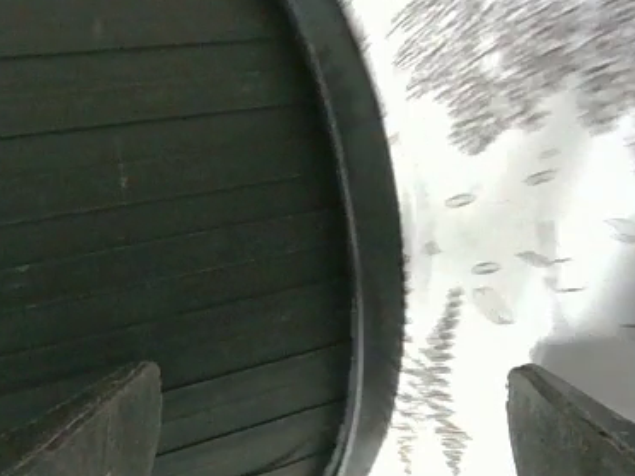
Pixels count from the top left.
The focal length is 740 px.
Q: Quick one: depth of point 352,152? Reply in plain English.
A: From where the picture was taken, point 352,152 is about 17.0cm away.
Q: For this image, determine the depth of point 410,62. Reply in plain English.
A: Seen from the camera, point 410,62 lies at a depth of 16.6cm.
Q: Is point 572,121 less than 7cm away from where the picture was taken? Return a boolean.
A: False
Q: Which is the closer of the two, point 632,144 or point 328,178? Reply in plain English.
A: Measured from the camera, the closer of point 632,144 and point 328,178 is point 632,144.
